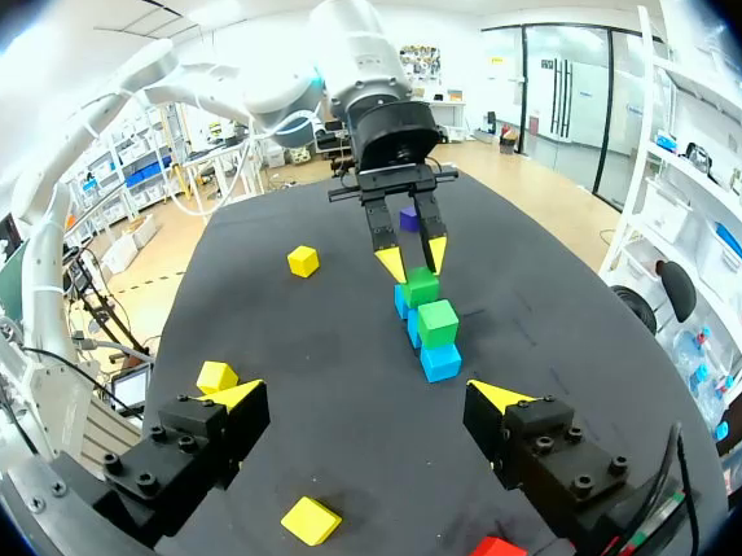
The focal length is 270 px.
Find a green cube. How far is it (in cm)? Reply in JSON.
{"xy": [438, 318], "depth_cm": 23.3}
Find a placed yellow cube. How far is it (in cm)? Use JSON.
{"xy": [216, 376], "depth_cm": 22.6}
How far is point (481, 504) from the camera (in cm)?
15.5
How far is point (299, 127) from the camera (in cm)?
29.0
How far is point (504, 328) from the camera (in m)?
0.290
